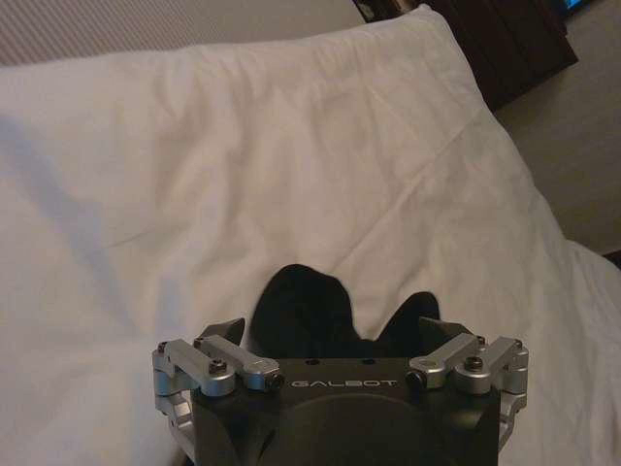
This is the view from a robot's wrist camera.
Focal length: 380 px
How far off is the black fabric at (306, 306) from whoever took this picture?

It's 347 mm away.

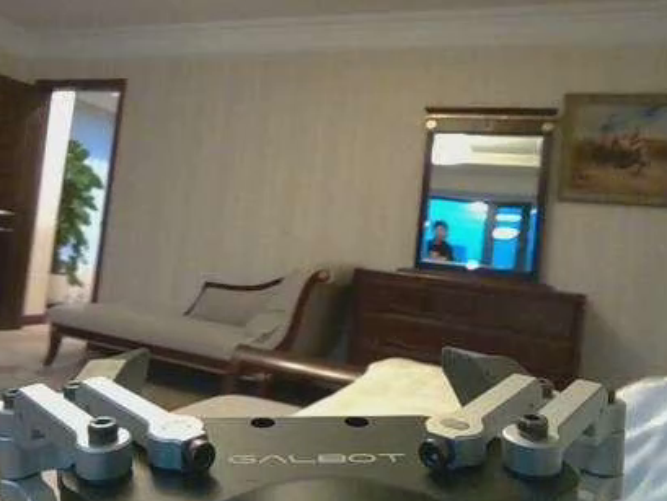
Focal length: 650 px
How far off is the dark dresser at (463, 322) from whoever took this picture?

It's 3340 mm away.

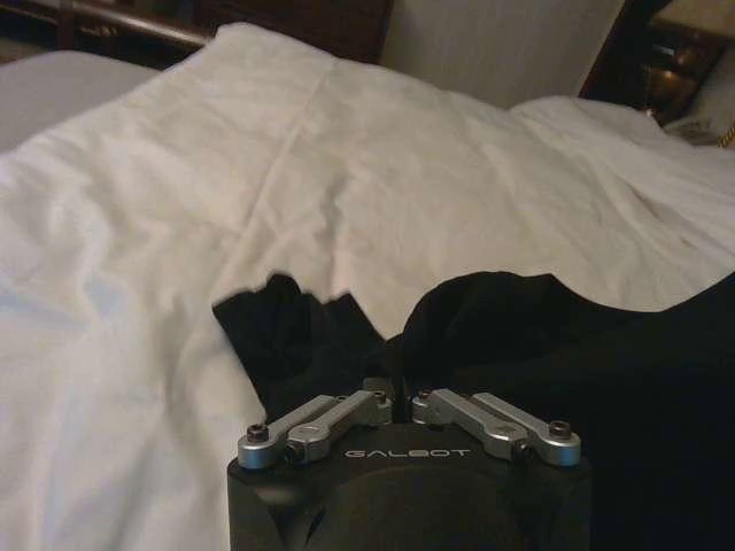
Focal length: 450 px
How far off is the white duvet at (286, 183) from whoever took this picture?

It's 561 mm away.

